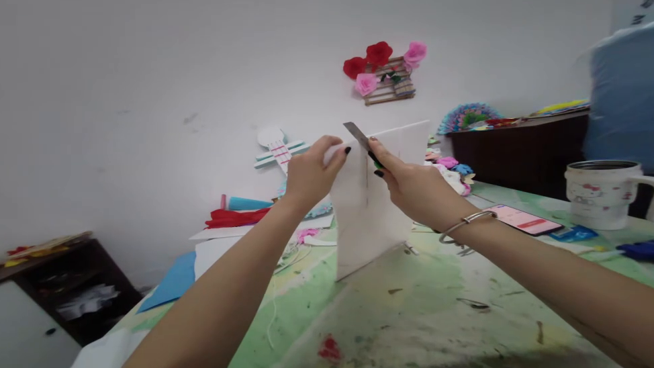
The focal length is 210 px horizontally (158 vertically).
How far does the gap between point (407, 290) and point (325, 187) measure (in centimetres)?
34.6

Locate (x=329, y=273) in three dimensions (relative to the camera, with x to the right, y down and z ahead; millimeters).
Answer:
(4, 287, 508)

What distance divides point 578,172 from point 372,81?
757mm

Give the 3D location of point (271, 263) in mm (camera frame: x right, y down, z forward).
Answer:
(-58, 111, 219)

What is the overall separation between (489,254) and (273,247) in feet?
0.65

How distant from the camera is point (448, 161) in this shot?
0.89 m

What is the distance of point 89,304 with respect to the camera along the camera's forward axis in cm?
113.3

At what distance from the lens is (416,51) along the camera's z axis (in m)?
0.85

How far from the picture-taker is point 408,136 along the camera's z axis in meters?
0.35

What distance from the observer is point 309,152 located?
0.25 metres

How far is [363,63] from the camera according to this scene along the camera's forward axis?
87.5 cm

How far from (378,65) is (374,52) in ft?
0.19

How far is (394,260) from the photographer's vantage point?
0.50 metres

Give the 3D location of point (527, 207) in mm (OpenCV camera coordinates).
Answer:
(562, 89, 610)

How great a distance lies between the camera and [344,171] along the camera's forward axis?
12.09 inches

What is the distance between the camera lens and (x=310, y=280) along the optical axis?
0.50m
